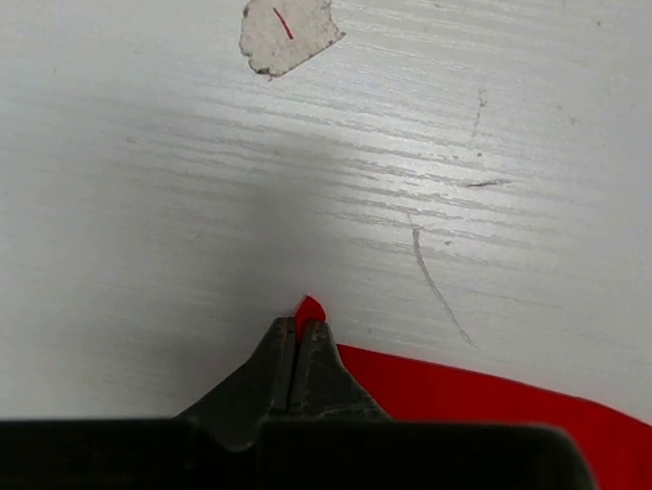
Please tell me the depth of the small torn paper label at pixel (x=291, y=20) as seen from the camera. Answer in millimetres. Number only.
141
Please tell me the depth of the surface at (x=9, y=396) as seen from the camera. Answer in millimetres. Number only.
148
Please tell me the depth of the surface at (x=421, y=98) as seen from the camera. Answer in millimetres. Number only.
145
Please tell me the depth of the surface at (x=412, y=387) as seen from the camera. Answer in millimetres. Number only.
155
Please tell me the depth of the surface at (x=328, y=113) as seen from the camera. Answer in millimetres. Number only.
144
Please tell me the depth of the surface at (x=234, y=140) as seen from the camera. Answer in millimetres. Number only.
144
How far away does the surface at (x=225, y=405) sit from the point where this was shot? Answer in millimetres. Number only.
84
